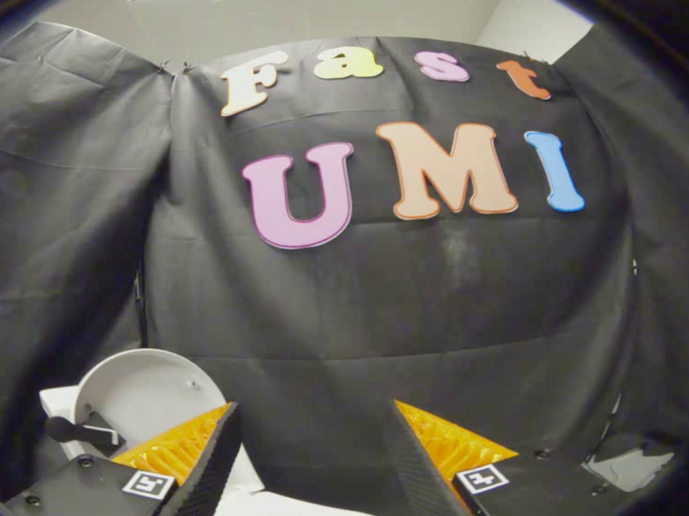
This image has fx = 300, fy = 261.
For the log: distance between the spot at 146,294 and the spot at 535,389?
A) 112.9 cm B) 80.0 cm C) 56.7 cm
A
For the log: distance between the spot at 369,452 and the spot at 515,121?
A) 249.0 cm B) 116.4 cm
B
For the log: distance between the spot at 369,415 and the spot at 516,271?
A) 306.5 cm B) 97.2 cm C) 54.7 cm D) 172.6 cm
C
